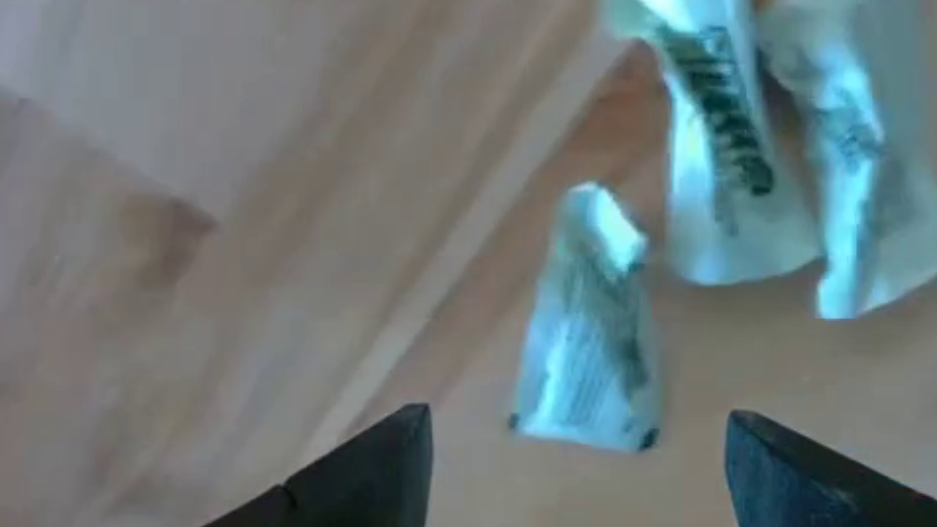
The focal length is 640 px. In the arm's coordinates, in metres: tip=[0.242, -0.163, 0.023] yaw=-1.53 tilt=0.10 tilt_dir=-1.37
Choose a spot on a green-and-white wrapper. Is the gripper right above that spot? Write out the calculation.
Green-and-white wrapper: pixel (590, 382)
Where the gripper would land: (571, 393)
Error right in the image ≈ 0.004 m
Error up in the image ≈ 0.002 m
Image right, in the arm's axes = (cos(yaw), sin(yaw)) = (cos(-1.53), sin(-1.53)) = (0.041, -0.999)
Image up, in the arm's axes = (-sin(yaw), cos(yaw)) = (0.999, 0.041)
Move = error right × image right + error up × image up = 0.004 × (0.041, -0.999) + 0.002 × (0.999, 0.041) = (0.002, -0.004) m
Goal = tip + move = (0.242, -0.163) + (0.002, -0.004) = (0.244, -0.167) m
Distance to move = √(0.002² + (-0.004)²) = 0.004 m
Lined up (within 0.02 m)? 0.004 < 0.02, so yes
